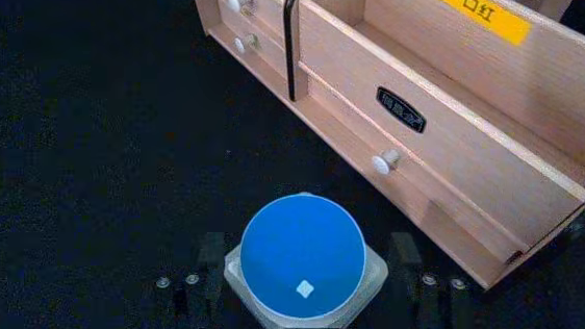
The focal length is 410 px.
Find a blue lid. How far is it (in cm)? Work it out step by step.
Position in the image: (303, 254)
Edge pixels: (240, 256), (365, 256)
Apparent span = 365 − 240 = 125 px
Real span ≈ 5.2 cm
Depth = focal length × real span ÷ apparent span = 410 × 5.2 ÷ 125 = 17.1 cm
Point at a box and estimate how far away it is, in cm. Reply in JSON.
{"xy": [447, 127], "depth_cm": 18.1}
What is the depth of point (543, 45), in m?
0.18
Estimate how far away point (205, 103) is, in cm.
29.8
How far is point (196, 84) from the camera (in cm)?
30.9
